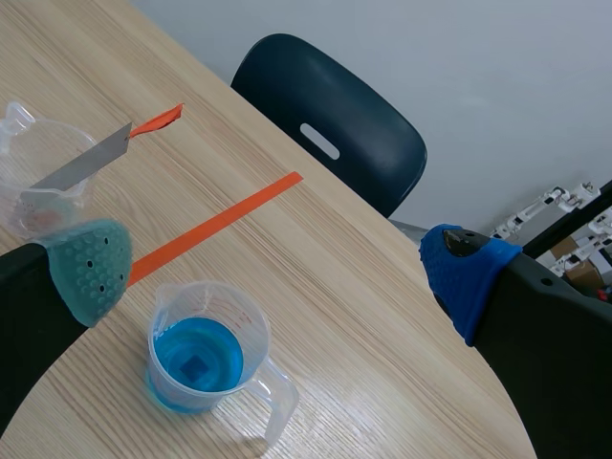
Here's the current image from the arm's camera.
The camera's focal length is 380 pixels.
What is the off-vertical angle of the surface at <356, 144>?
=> 14 deg
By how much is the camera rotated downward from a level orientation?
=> 43 deg
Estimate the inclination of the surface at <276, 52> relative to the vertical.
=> 22 deg
